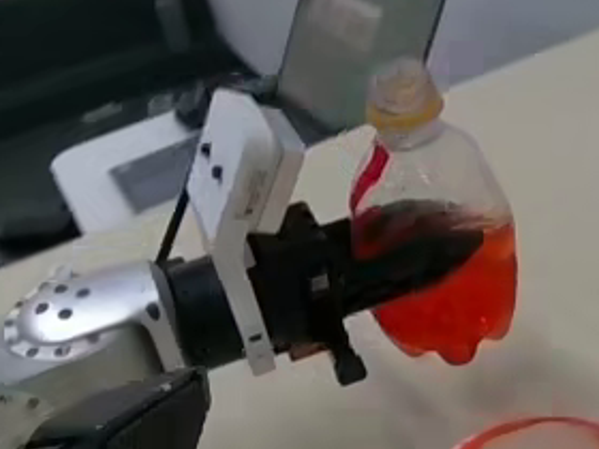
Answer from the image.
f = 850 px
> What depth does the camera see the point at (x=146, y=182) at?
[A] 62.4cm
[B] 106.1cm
B
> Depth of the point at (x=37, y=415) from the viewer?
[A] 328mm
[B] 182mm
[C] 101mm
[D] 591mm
A
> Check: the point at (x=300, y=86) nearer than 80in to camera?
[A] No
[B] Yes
B
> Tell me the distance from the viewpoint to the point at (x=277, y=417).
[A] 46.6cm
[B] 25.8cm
A
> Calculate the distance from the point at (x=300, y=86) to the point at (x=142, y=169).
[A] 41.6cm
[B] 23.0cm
B
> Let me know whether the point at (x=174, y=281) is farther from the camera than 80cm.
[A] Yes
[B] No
B
